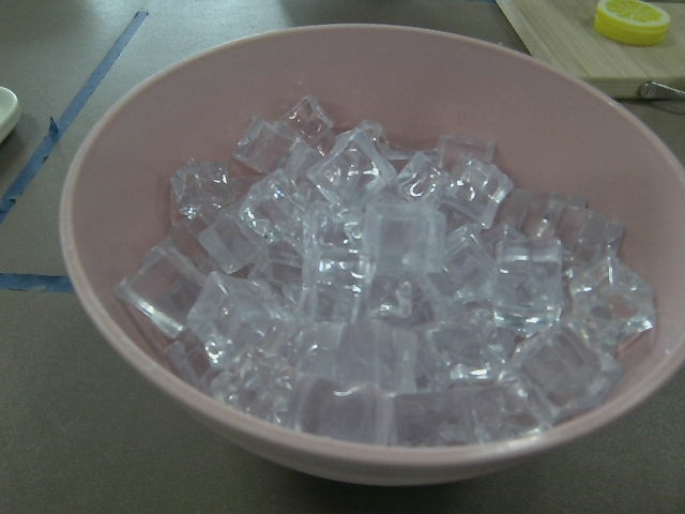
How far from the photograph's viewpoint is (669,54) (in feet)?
1.337

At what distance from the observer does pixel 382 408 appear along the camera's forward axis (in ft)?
0.431

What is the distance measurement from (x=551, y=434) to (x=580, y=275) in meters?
0.084

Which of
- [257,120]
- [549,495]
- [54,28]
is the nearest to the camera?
[549,495]

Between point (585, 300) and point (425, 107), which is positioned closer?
point (585, 300)

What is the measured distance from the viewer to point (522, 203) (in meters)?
0.215

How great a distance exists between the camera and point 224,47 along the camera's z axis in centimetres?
21.8

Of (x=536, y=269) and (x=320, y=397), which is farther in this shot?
(x=536, y=269)

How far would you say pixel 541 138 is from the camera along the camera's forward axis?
219mm

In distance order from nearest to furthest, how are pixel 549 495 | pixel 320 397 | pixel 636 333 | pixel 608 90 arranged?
1. pixel 320 397
2. pixel 636 333
3. pixel 549 495
4. pixel 608 90

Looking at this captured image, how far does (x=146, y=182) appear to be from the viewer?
7.60 inches

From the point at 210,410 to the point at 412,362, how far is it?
2.58 inches

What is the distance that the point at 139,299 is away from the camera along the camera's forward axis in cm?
15.3

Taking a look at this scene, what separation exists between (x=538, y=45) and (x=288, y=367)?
389 millimetres

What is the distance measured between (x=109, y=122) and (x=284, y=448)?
5.28 inches

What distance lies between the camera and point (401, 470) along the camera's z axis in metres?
0.105

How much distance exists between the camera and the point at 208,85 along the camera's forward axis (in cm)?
21.8

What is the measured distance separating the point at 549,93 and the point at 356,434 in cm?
16.6

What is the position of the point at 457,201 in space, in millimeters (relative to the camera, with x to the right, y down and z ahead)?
(48, -24, 208)

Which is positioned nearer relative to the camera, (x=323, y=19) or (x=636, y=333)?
(x=636, y=333)

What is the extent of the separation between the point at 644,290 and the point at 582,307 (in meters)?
0.021

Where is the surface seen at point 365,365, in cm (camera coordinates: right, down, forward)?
(0.6, 3.1, 14.4)

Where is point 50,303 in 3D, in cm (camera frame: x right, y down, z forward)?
(-14.0, 2.1, 23.9)
